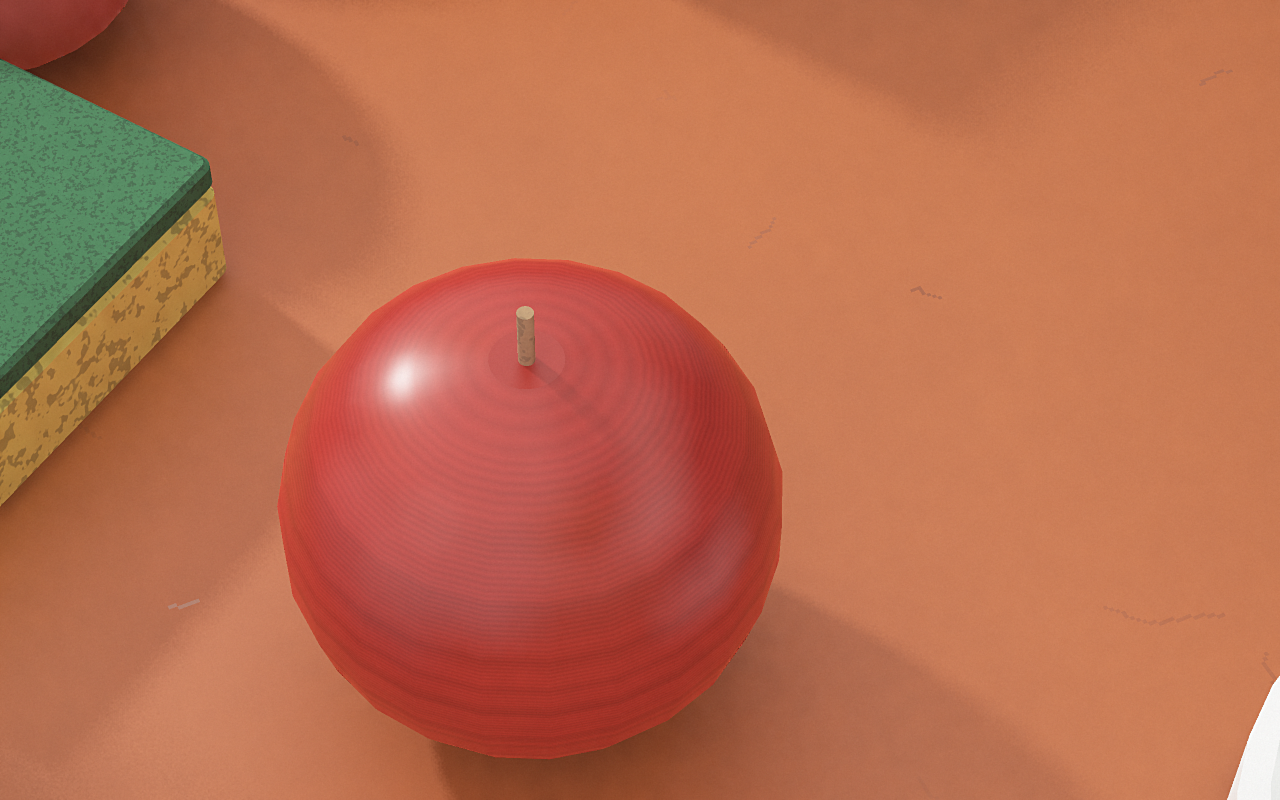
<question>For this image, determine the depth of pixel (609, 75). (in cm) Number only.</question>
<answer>52.4</answer>
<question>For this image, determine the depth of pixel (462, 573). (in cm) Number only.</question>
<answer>37.8</answer>
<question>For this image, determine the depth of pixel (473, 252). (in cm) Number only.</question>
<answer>49.5</answer>
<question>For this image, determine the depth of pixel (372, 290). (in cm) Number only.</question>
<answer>48.9</answer>
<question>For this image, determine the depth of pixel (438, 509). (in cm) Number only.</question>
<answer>37.8</answer>
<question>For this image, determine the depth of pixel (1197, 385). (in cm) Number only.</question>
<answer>47.7</answer>
